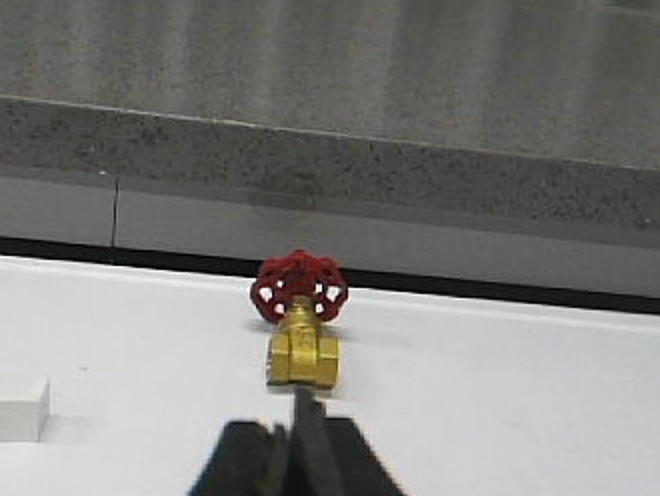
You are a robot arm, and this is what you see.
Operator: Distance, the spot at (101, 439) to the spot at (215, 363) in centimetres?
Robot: They're about 8.5 centimeters apart.
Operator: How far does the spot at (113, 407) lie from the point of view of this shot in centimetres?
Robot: About 45.1 centimeters.
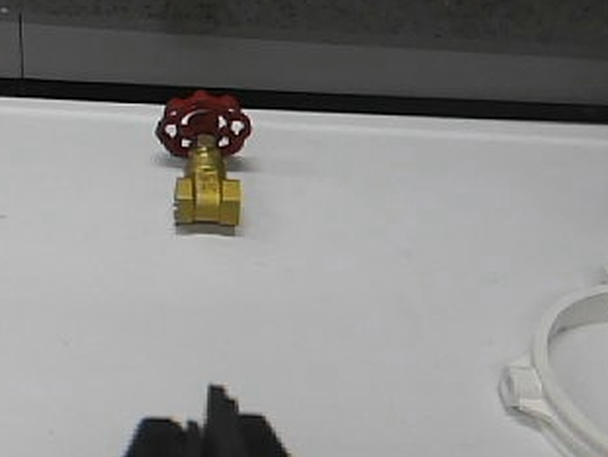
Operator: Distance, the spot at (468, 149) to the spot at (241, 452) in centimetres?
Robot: They're about 50.0 centimeters apart.
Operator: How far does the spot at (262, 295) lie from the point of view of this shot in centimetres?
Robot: About 47.0 centimeters.
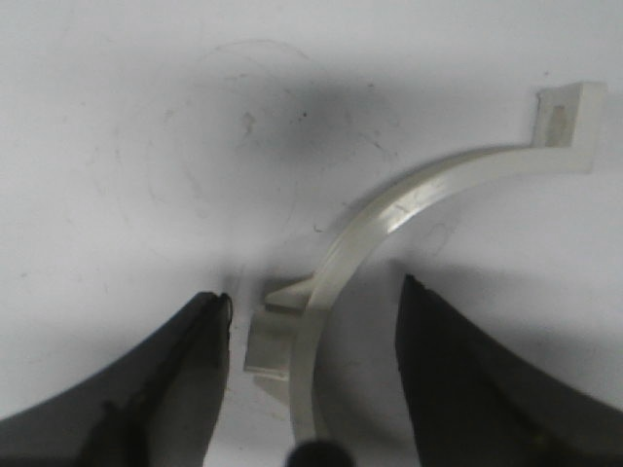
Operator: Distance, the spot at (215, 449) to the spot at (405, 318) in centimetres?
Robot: They're about 6.9 centimeters apart.
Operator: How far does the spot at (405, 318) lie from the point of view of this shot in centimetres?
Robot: About 12.2 centimeters.
